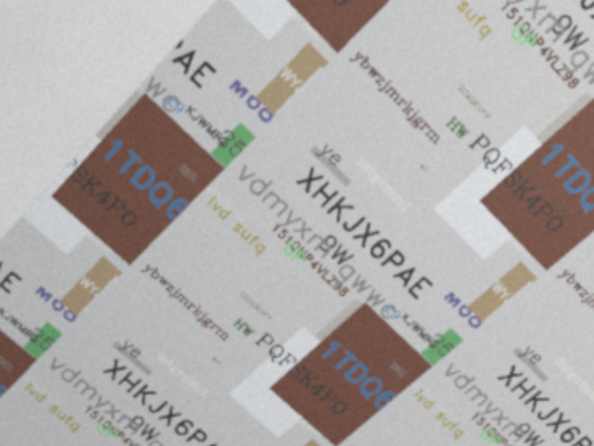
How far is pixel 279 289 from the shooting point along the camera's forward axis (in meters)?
0.20

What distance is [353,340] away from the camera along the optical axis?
0.663 ft

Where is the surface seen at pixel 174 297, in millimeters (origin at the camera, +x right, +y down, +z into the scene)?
(-40, 24, 203)

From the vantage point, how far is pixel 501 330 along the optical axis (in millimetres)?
196

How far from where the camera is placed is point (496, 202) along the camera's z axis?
184 millimetres

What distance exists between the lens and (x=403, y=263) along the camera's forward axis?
0.19 metres

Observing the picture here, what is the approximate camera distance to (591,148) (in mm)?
177

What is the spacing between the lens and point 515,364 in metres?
0.20

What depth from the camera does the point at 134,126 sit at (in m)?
0.19

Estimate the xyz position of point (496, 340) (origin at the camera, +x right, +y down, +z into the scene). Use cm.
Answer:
(6.6, 3.9, 19.8)

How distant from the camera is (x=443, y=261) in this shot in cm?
19.1
